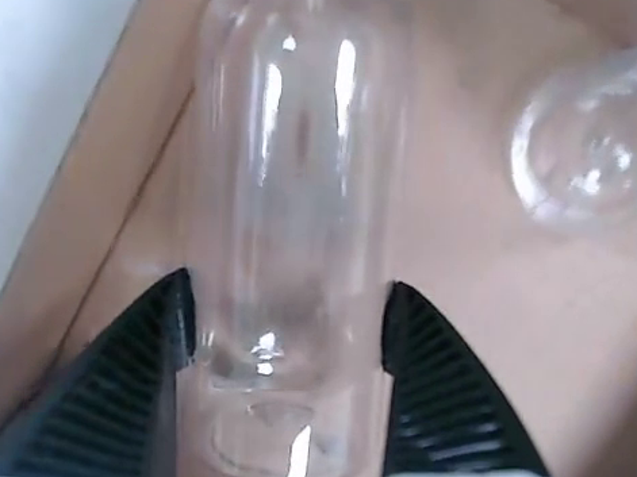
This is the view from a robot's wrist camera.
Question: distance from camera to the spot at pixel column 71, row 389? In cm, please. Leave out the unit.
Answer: 10

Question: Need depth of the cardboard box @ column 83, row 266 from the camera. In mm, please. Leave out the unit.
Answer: 131

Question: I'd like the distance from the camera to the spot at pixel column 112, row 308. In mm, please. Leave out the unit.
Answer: 145

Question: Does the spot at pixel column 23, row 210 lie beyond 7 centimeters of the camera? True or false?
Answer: true

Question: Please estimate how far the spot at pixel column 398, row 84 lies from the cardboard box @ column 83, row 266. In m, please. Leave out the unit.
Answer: 0.08

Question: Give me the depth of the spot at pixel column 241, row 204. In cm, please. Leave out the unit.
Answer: 13

